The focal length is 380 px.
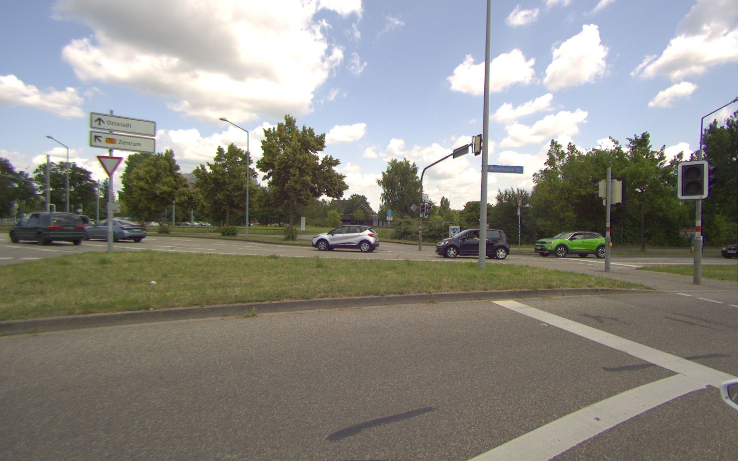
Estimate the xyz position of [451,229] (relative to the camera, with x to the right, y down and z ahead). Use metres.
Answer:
(6.23, -0.29, 29.73)

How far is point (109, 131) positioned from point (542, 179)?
1120 inches

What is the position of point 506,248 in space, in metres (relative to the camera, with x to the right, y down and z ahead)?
(6.58, 0.72, 18.57)

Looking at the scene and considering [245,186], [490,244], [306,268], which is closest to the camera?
[306,268]

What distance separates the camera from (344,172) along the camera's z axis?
3427cm

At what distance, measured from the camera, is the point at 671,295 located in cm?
785

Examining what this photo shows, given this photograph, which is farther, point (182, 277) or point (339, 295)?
point (182, 277)

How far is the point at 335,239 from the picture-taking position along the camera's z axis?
22515 mm

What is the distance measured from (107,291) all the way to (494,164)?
946cm

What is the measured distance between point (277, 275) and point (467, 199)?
29784 mm

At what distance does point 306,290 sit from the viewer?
255 inches

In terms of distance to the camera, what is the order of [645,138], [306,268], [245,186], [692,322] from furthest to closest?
1. [245,186]
2. [645,138]
3. [306,268]
4. [692,322]

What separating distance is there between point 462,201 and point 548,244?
13590 millimetres

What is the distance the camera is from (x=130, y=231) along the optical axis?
23795mm

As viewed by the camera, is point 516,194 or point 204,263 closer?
point 204,263

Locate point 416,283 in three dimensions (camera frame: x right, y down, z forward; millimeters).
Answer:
(886, 950, 7478)

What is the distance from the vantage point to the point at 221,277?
7312 mm

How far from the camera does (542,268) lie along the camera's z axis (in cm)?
1053

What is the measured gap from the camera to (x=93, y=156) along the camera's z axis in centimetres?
1304

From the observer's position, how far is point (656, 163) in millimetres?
25413

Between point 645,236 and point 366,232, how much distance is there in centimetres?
2640

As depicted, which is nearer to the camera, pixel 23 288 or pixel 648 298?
pixel 23 288

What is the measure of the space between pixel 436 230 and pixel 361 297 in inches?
1124
